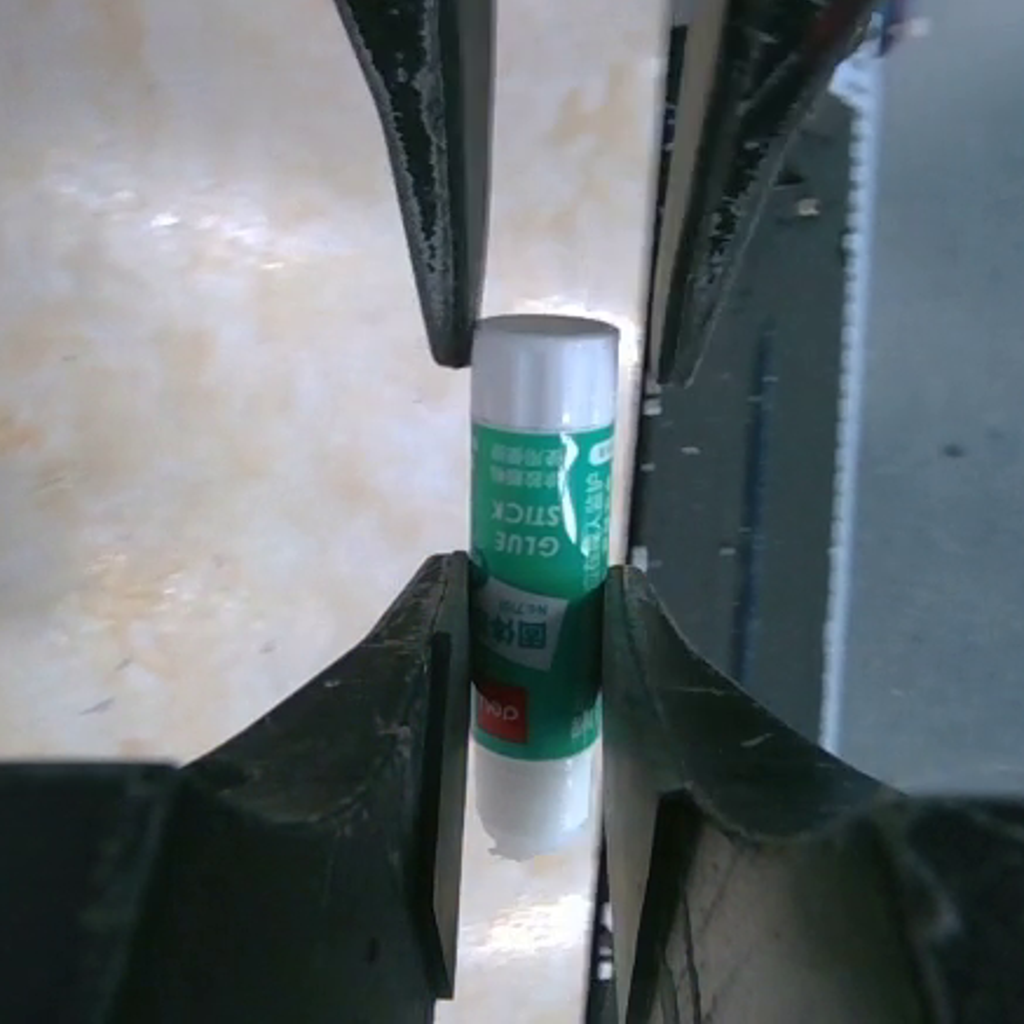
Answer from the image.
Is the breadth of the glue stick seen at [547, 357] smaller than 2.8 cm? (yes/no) yes
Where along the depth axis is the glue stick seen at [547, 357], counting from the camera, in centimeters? Estimated at 12 cm.
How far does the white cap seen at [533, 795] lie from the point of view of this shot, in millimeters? That's 144 mm.
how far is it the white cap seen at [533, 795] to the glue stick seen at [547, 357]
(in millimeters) I'd say 63 mm.
